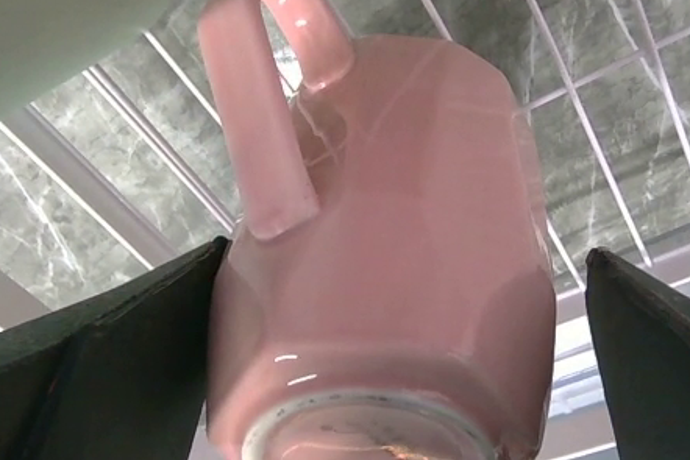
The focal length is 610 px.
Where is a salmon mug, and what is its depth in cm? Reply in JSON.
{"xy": [384, 303], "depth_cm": 10.0}
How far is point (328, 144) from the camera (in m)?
0.125
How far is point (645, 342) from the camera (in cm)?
10.8
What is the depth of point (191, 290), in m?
0.123
